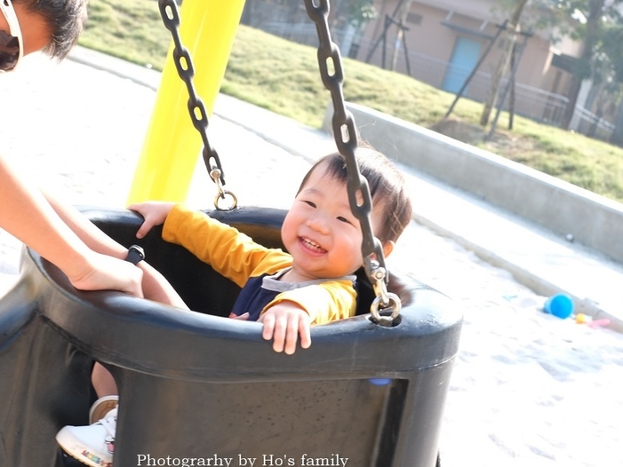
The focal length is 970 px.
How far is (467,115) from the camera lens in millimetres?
15932

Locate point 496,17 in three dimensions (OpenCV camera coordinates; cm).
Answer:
(484, -568, 2556)

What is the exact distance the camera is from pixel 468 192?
9300 millimetres

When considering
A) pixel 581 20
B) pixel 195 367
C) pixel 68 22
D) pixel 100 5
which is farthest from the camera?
pixel 581 20

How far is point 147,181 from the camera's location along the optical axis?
8.56ft

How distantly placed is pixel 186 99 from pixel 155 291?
43.2 inches

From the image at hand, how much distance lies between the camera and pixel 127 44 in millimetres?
14611

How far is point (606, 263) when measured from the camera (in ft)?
23.9

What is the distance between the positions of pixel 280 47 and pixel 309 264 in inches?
639

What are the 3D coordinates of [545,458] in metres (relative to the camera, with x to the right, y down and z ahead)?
(0.72, 0.70, 3.05)

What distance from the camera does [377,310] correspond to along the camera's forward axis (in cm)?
140

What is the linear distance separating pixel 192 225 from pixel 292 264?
0.74 ft

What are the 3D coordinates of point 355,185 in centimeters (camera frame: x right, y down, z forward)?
(6, -7, 133)

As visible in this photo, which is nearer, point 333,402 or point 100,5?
point 333,402

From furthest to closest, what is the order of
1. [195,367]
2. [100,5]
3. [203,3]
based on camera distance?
1. [100,5]
2. [203,3]
3. [195,367]

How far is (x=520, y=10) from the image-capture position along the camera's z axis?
48.5ft

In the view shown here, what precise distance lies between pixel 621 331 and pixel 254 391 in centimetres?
412

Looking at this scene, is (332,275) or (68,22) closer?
(68,22)

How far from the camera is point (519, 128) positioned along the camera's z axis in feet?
51.6

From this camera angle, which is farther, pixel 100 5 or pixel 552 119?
pixel 552 119

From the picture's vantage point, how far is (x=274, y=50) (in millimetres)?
17168

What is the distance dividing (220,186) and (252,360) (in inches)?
31.2

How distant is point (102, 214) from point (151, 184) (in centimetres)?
66
